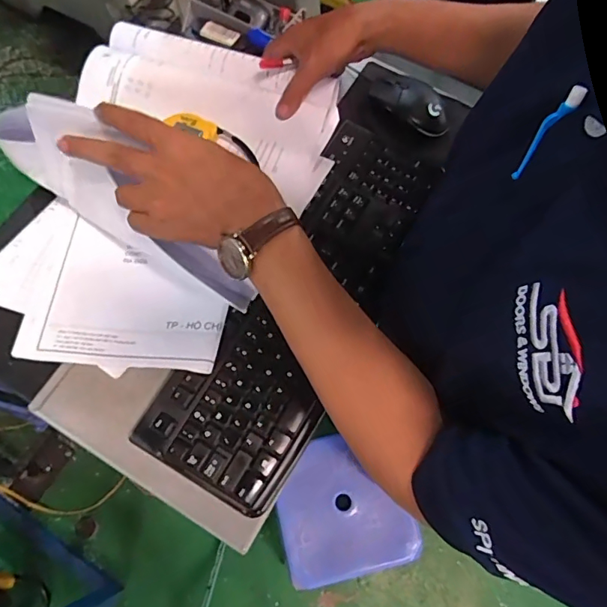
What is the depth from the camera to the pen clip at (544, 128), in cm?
24.8
